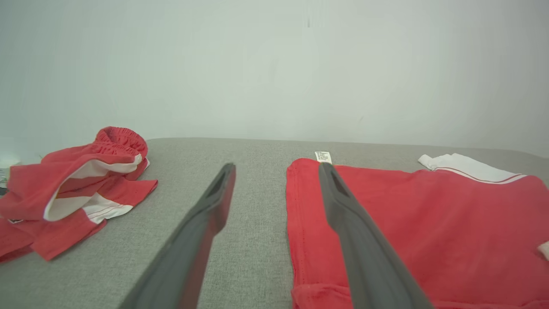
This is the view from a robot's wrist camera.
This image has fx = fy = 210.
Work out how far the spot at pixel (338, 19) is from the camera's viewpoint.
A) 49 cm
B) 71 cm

A

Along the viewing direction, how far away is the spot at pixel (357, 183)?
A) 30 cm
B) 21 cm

A

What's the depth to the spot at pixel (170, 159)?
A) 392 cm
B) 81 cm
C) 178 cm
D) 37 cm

D

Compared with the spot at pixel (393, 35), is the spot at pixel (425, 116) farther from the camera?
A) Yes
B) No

A

